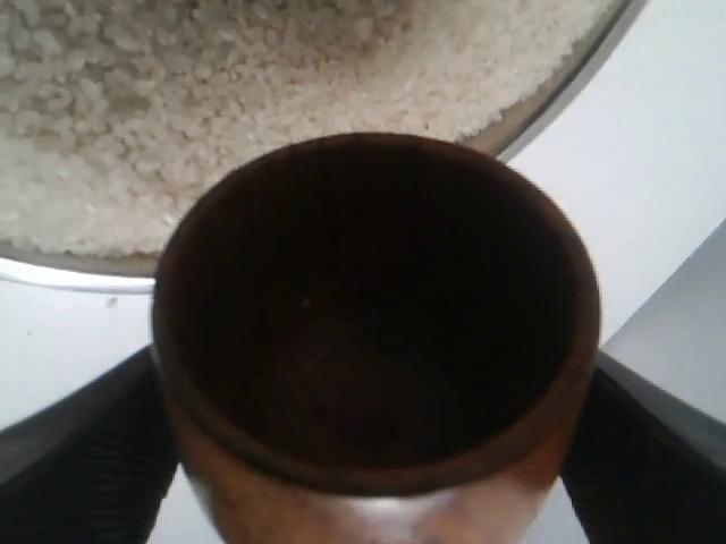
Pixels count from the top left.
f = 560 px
The camera sees the wooden cup at pixel (374, 285) at a depth of 13 centimetres.
Point (135, 93) and the wooden cup at pixel (374, 285) sit about 7 centimetres from each other.
The image puts point (110, 339) at a depth of 23 centimetres.
The estimated depth of point (135, 93) from the camera is 13 centimetres.
The Euclidean distance from point (362, 171) to point (245, 289) measures 3 centimetres.
The distance between the lens and point (196, 272) is 10 centimetres.
Point (245, 289) is at a depth of 11 centimetres.
From the lens, point (362, 171) is about 11 centimetres away.
